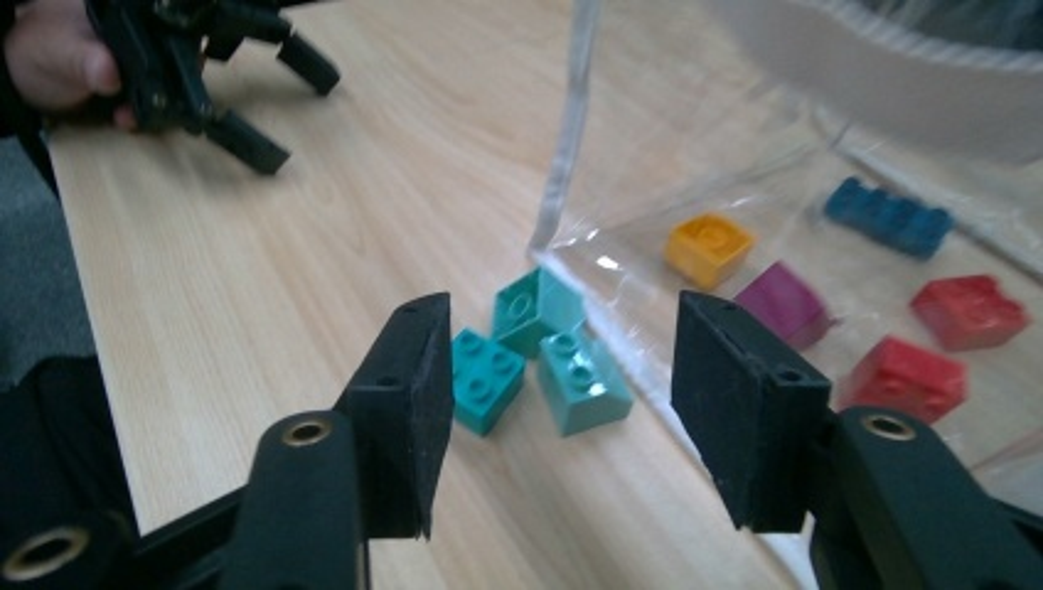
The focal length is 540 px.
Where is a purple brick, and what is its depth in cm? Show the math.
Position in the image: (788, 303)
Edge pixels: (756, 280), (819, 335)
Size in the image = sqrt((819 - 756)^2 + (335 - 280)^2) = 84 px
Physical size: about 3.7 cm
Depth = focal length * physical size / size in the image = 540 * 3.7 / 84 = 23.8 cm
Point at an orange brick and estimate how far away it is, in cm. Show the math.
Position in the image: (709, 249)
Edge pixels: (684, 274), (726, 219)
Size in the image = sqrt((726 - 684)^2 + (274 - 219)^2) = 69 px
Physical size: about 3.7 cm
Depth = focal length * physical size / size in the image = 540 * 3.7 / 69 = 29.0 cm
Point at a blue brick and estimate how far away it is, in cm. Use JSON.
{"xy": [889, 217], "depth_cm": 30.5}
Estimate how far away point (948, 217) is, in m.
0.300
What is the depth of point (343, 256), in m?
0.283
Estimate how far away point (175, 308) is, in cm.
25.6
